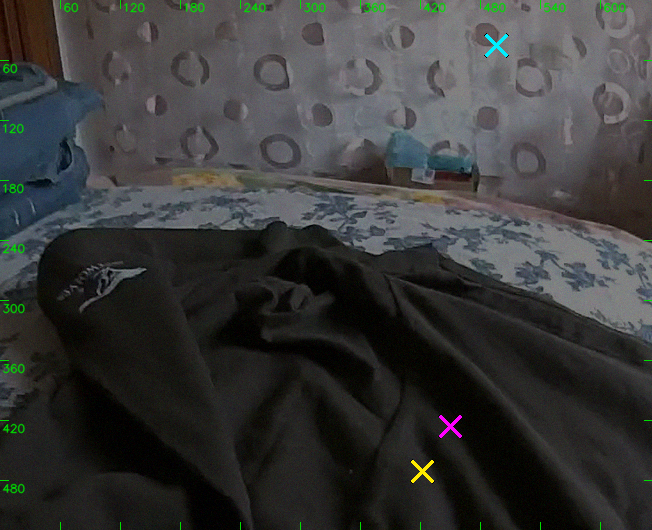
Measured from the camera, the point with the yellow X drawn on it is 18.0 centimeters away.
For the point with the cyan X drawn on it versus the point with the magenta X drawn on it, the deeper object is the point with the cyan X drawn on it.
